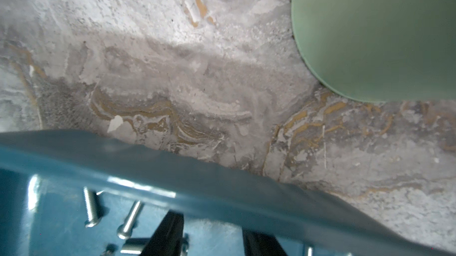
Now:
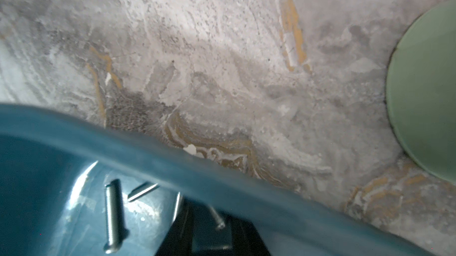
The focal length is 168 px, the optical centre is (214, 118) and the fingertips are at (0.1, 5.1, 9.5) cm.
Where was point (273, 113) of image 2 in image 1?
[186, 71]
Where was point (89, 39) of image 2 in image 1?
[6, 38]
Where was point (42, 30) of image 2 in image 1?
out of view
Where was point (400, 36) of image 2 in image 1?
out of view
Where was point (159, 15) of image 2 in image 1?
[62, 0]
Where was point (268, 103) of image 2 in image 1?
[179, 62]
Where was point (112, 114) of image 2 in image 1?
[42, 102]
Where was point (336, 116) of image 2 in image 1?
[247, 61]
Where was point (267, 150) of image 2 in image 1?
[186, 107]
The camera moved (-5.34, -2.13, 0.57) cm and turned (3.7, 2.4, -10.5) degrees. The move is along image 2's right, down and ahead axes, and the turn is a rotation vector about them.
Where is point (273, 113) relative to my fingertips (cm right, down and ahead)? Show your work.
In image 1: (186, 71)
Lens distortion: small
Without the rotation = (186, 71) rotated by (-3.7, -2.4, 10.5) degrees = (187, 77)
Disparity in x = 187 - 273 = -86 px
Pixels from centre = 187 - 214 = -27 px
Depth = (focal length * move right - pixels from centre * move ahead) / disparity = (168 * (-5.34) - (-27) * 0.57) / (-86) = (-897.12 - (-15.39)) / (-86) = -881.73 / (-86) = 10.3 cm
Right of the camera = (x - centre x) * depth / focal length = (273 - 214) * 10.3 / 168 = 3.6 cm
Down from the camera = (y - centre y) * depth / focal length = (113 - 118) * 10.3 / 168 = -0.3 cm
Offset = (right, down, depth) - fingertips = (3.6, -0.3, 10.3) - (0.1, 5.1, 9.5) = (3.5, -5.4, 0.8) cm
Between the fingers? no
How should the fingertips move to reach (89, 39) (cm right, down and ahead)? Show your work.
In image 1: (6, 38)
Lens distortion: small
Without the rotation = (6, 38) rotated by (-3.7, -2.4, 10.5) degrees = (13, 10)
Disparity in x = 13 - 89 = -76 px
Pixels from centre = 13 - 214 = -201 px
Depth = (focal length * move right - pixels from centre * move ahead) / disparity = (168 * (-5.34) - (-201) * 0.57) / (-76) = (-897.12 - (-114.57)) / (-76) = -782.55 / (-76) = 10.3 cm
Right of the camera ~ -7.7 cm
Down from the camera ~ -4.6 cm
Offset = (right, down, depth) - fingertips = (-7.7, -4.6, 10.3) - (0.1, 5.1, 9.5) = (-7.8, -9.7, 0.8) cm
Between the fingers? no
